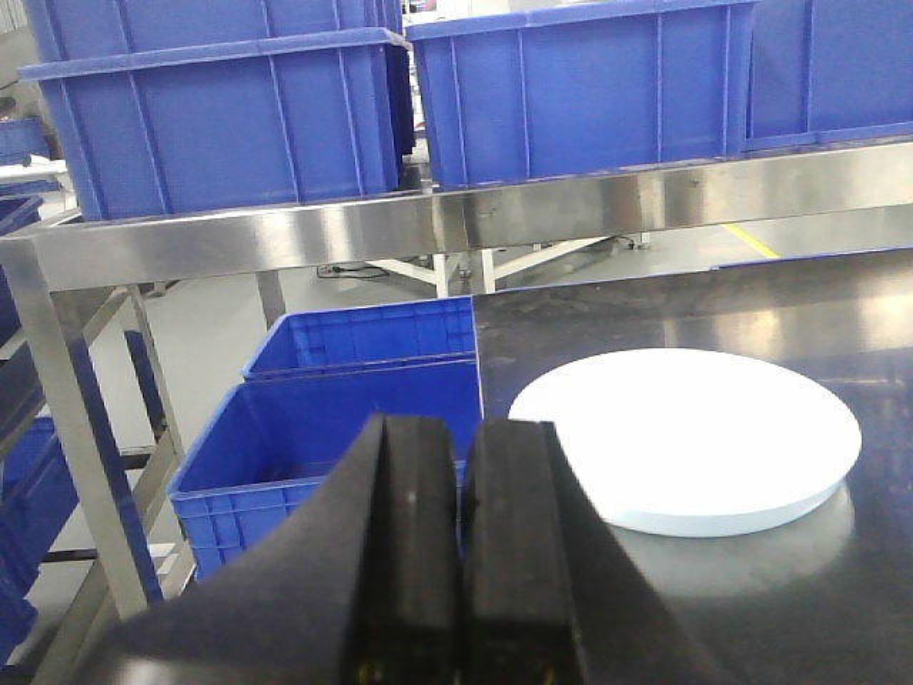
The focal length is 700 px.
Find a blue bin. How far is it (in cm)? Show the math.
Pixel: (575, 89)
Edge pixels: (424, 107), (747, 69)
Apparent size = sqrt((747 - 424)**2 + (107 - 69)**2) = 325 px
Physical size ~ 31.9 cm
Distance = focal length * physical size / apparent size = 700 * 31.9 / 325 = 68.7 cm
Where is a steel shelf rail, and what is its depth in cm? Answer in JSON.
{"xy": [52, 263], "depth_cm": 69.3}
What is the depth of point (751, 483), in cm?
35.5
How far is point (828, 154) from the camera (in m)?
0.65
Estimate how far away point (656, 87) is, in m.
0.70
